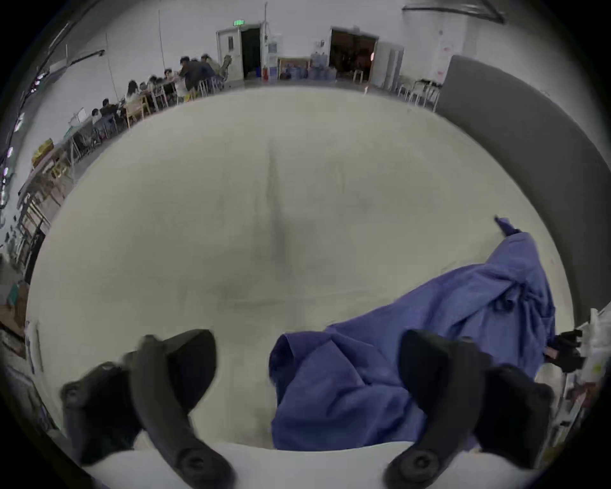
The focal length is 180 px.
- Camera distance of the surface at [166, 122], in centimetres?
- I'd estimate 47.2 cm.
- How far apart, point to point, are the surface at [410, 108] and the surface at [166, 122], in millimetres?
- About 1152 mm, straight-line.
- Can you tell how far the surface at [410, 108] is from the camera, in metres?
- Close to 0.667 m.
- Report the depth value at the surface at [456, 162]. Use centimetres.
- Maybe 36.8 cm.
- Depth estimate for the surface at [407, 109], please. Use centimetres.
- It's 63.0 cm away.
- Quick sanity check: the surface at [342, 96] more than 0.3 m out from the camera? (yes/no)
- yes
